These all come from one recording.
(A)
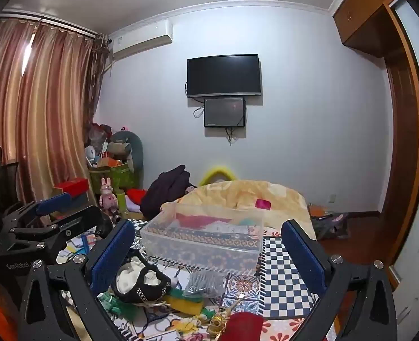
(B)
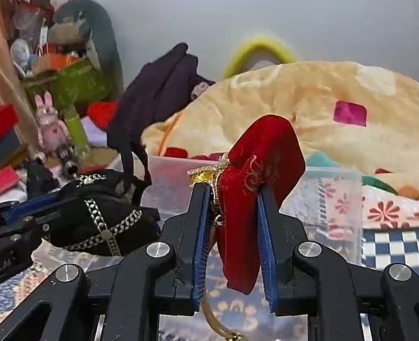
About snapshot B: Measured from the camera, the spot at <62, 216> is 0.19 m away.
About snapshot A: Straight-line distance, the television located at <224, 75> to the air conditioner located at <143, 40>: 1.10 m.
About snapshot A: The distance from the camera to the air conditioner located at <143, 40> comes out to 1.53 m.
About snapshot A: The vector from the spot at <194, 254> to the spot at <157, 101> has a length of 1.83 m.
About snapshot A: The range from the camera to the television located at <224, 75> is 1.51 m.
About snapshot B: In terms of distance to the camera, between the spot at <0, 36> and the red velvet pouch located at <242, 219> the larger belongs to the spot at <0, 36>.
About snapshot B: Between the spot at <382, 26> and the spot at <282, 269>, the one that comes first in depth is the spot at <282, 269>.
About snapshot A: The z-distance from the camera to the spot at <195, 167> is 1.86 m.
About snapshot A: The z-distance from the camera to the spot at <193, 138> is 1.80 m.
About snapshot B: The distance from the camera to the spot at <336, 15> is 1.22 m.
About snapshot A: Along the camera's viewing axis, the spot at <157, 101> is 1.79 m out.
